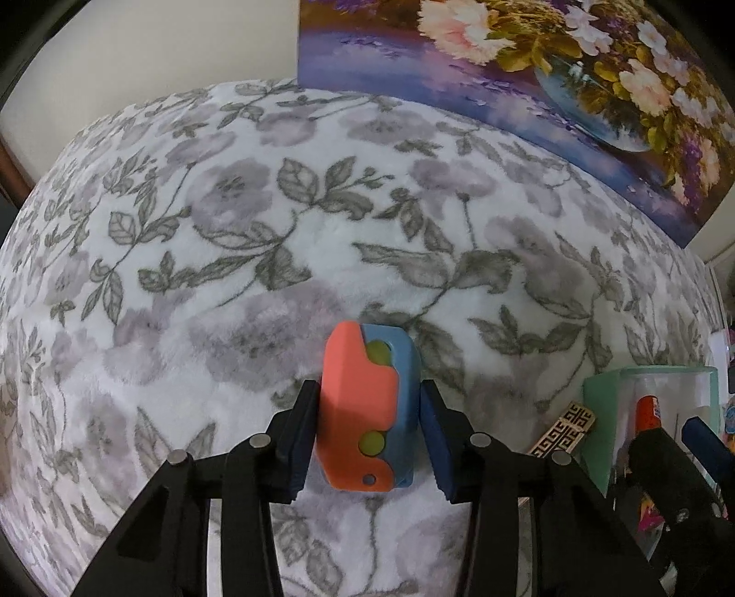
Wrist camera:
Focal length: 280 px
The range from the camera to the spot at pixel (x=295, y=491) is 7.0 cm.
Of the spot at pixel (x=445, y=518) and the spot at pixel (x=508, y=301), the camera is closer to the spot at pixel (x=445, y=518).
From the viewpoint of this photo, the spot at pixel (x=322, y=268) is 14.8 cm away.
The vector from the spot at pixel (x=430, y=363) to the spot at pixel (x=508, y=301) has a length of 6.1 cm.
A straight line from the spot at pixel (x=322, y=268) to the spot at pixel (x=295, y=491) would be 11.0 cm long.
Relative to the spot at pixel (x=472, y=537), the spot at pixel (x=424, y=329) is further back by 9.5 cm.
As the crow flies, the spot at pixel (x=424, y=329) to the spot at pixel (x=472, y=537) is 10.5 cm.
